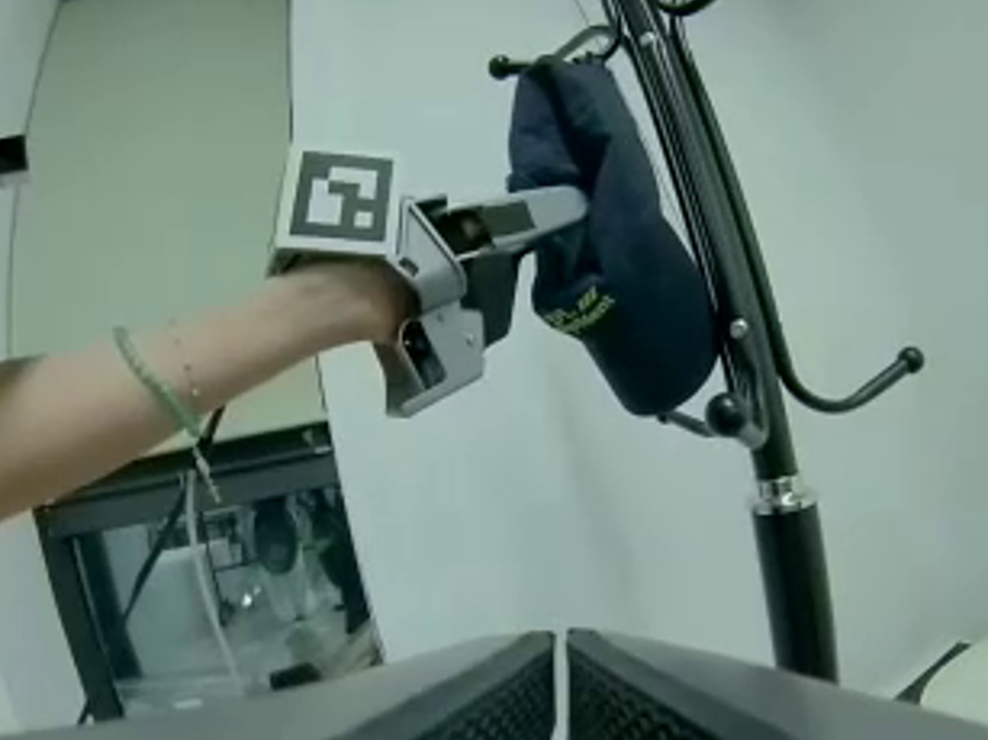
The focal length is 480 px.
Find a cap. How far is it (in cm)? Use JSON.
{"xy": [613, 265], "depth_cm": 32.3}
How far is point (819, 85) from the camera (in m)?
1.261
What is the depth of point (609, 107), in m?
0.320
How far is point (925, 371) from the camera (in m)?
1.221
